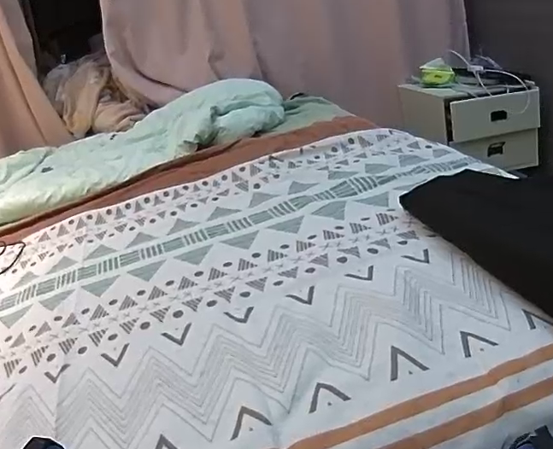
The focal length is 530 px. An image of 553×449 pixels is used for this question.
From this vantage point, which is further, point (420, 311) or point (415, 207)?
point (415, 207)

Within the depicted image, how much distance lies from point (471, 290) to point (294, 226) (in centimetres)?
34.0

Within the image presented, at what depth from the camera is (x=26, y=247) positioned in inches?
41.16

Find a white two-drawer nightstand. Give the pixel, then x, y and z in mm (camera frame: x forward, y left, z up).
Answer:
[477, 123], at (1697, -676, 358)

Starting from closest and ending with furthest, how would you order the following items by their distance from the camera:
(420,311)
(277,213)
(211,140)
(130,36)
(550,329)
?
(550,329) < (420,311) < (277,213) < (211,140) < (130,36)

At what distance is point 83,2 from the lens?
2.01m

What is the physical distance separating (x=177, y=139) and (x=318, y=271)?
36.00 inches

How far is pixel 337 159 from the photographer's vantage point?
1.14 metres

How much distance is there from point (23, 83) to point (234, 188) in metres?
1.13

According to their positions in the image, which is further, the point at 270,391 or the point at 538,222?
the point at 538,222

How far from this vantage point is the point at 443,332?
0.50m

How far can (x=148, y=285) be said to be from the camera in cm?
74.6

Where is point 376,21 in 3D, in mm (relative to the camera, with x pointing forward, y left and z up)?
(1901, -372, 783)

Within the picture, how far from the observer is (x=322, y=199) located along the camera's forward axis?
2.998 feet

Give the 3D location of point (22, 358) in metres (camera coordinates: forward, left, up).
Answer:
(0.625, 0.336, -0.167)

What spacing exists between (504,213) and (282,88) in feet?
4.77

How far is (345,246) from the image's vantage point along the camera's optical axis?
0.72 metres

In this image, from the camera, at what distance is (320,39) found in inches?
74.49
